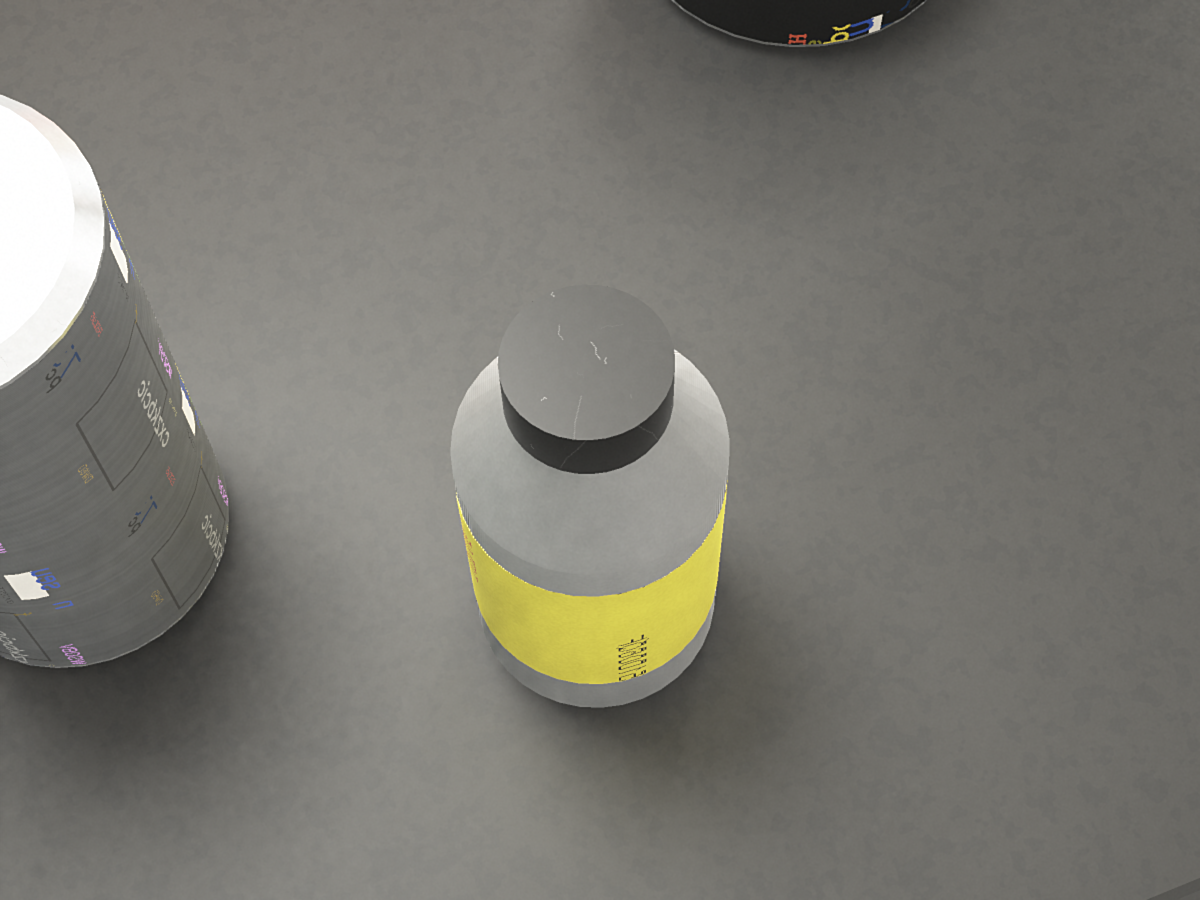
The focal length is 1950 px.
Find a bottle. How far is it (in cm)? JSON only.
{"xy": [592, 498], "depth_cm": 33.9}
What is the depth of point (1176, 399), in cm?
44.3
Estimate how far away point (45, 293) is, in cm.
31.7
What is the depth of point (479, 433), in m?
0.349
